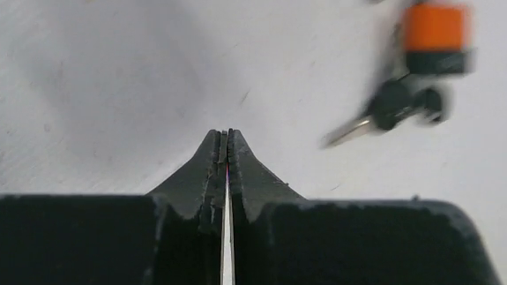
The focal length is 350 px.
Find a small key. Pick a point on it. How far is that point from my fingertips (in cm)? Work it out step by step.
Where the fingertips would meet: at (227, 137), depth ≈ 14.9 cm
Small key: at (390, 107), depth ≈ 19.8 cm
Ahead = object depth - fingertip depth = 19.8 - 14.9 = 4.9 cm
Right of the fingertips ≈ 9.4 cm
Down from the fingertips ≈ -1.1 cm
Distance = √(ahead² + right² + down²) = √(4.9² + 9.4² + (-1.1)²) = 10.7 cm
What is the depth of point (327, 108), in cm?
20.5
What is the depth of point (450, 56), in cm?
19.5
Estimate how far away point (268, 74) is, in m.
0.190
